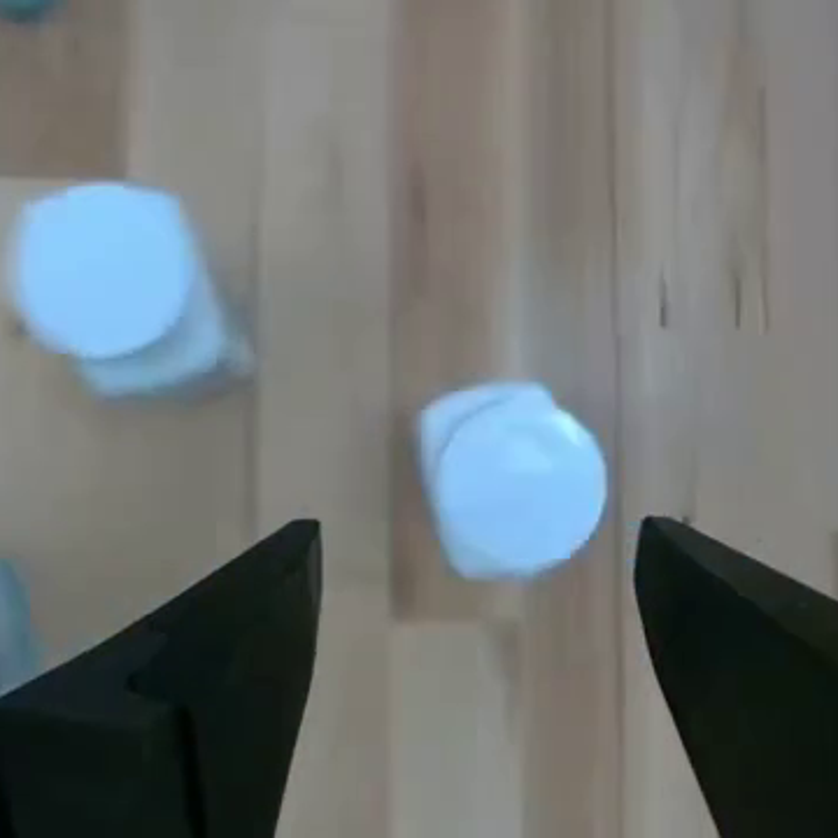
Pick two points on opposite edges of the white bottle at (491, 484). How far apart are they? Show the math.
True size ~ 4.1 cm
Edge pixels: (429, 502), (602, 454)
Size in pixels = sqrt((602 - 429)**2 + (502 - 454)**2) = 180 px
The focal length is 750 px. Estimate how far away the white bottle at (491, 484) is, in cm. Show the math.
Distance from the camera = focal length * true size / size in pixels = 750 * 4.1 / 180 = 17.1 cm
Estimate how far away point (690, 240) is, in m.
0.260
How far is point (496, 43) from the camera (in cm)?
25.7
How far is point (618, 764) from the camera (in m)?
0.256
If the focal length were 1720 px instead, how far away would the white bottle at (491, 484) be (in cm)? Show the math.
Distance from the camera = focal length * true size / size in pixels = 1720 * 4.1 / 180 = 39.2 cm
